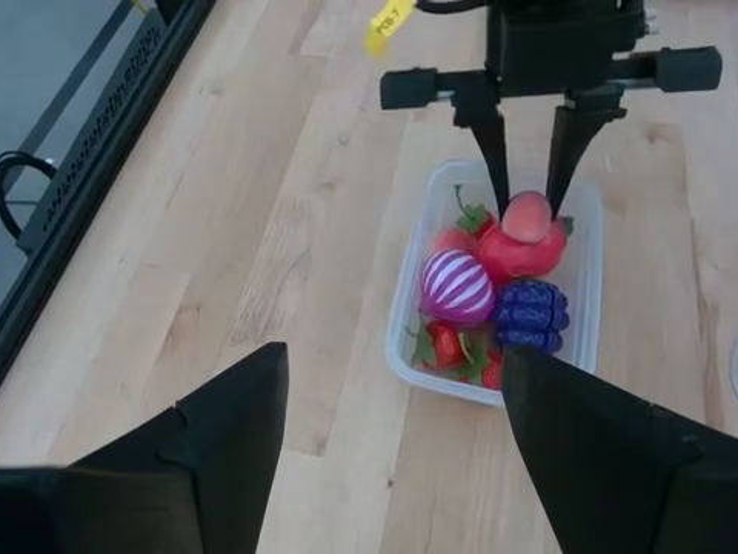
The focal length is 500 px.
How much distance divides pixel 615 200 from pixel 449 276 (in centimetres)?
17.8

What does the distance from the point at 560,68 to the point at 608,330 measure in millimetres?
184

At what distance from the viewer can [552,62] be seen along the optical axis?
26.4 centimetres

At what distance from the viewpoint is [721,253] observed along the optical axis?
378mm

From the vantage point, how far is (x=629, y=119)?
0.447 m

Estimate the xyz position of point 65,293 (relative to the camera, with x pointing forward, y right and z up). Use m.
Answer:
(0.397, -0.249, -0.013)

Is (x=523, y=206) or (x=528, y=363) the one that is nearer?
(x=528, y=363)

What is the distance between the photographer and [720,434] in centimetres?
6.6

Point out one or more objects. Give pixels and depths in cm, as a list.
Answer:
- tupperware (398, 331): 30.9 cm

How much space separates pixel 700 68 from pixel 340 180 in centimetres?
26.2

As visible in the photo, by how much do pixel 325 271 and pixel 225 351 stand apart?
9.8 centimetres

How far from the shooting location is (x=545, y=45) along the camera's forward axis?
256mm

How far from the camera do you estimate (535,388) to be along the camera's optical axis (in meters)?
0.090

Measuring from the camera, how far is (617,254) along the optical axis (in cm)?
38.2

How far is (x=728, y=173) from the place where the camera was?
412 mm

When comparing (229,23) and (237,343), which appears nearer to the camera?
(237,343)

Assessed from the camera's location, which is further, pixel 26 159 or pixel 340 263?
pixel 26 159

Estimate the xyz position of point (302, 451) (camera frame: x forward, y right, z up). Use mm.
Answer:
(329, -45, -117)
